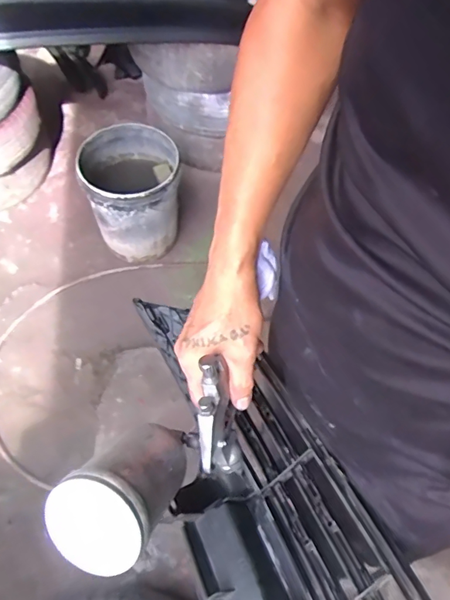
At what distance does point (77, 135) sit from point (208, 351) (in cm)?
171.6

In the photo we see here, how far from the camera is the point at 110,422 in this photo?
127.7cm

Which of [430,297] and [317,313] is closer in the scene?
[430,297]

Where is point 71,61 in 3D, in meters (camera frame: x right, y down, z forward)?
(-0.656, -1.020, 1.946)

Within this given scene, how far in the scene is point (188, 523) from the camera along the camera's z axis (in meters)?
0.48

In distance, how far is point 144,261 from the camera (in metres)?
1.55

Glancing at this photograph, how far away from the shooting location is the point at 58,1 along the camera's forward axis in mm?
1086

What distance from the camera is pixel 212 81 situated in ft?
4.77

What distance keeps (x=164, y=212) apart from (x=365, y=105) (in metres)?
1.17

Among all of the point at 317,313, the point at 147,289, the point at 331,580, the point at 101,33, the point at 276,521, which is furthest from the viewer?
the point at 147,289

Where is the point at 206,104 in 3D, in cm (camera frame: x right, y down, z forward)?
(-6.0, -63.9, 148.1)

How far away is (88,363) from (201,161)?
845 mm

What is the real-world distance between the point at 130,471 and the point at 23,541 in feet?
3.54

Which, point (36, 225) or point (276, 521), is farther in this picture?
point (36, 225)

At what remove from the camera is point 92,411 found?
1350 mm

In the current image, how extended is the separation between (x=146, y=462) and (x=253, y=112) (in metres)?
0.29

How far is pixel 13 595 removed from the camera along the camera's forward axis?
113.3 centimetres

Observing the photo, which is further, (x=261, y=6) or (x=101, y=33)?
(x=101, y=33)

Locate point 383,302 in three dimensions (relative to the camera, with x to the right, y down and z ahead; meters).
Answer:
(0.091, 0.001, 0.261)

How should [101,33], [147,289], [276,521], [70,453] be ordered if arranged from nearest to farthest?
1. [276,521]
2. [101,33]
3. [70,453]
4. [147,289]

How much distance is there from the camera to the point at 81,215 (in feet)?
5.58

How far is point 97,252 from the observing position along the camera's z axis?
5.210 feet

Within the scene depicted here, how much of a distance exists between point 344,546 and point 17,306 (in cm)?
132.0
